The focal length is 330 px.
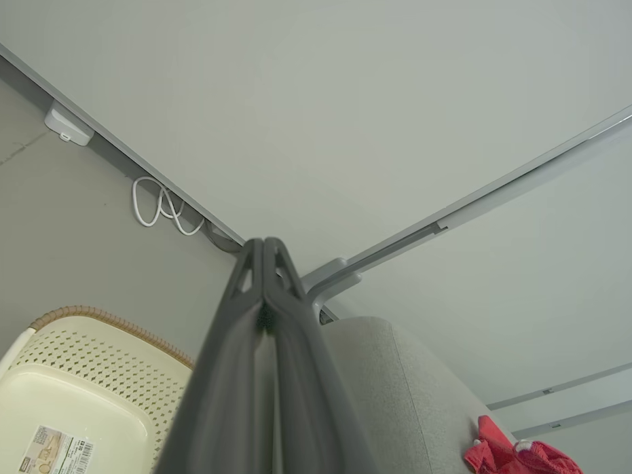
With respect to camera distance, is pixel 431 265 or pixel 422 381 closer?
pixel 422 381

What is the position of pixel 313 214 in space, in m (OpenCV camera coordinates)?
(-0.004, -0.055, 0.832)

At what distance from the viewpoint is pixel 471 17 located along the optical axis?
22.66 inches

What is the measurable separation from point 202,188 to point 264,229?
190mm

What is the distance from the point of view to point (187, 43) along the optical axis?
0.553 m

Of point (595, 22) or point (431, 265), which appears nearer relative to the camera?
point (595, 22)

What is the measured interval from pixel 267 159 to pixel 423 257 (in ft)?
1.695

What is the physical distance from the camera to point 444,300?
3.551 ft

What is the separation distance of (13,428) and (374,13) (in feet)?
2.617

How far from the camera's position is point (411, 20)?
57.1 centimetres

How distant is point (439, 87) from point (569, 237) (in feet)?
1.884

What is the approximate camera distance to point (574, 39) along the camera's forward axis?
611 mm

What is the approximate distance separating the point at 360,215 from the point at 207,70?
18.94 inches

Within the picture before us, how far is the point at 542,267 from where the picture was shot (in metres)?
0.998

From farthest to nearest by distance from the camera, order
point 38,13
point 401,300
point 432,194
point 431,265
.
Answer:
point 401,300 → point 431,265 → point 432,194 → point 38,13

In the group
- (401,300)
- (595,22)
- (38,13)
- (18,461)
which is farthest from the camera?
(401,300)

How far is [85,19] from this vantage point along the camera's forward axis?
0.507m

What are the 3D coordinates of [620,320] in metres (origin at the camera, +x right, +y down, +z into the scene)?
(1.002, 0.276, 1.185)

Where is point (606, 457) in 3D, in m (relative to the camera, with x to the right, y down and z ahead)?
(1.001, 0.761, 1.224)

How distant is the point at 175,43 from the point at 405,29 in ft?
1.334

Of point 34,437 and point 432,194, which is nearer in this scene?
point 34,437

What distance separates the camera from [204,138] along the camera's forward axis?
2.213 ft

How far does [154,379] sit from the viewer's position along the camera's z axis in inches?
17.93
